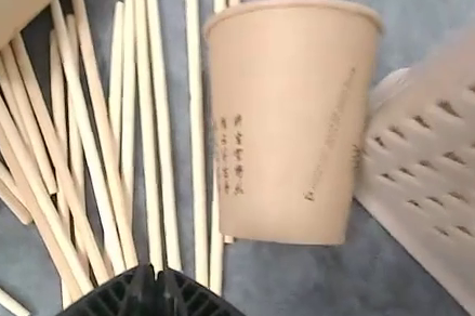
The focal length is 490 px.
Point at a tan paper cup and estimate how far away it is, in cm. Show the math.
Location: (292, 60)
Edge pixels: (213, 121), (364, 121)
Apparent size = 364 - 213 = 151 px
Physical size ≈ 5.9 cm
Depth = focal length × physical size / apparent size = 490 × 5.9 / 151 = 19.1 cm
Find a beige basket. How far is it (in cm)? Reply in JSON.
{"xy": [446, 171], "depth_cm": 17.9}
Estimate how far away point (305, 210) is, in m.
0.184
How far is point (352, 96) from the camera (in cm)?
18.5
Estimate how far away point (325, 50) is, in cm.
17.8
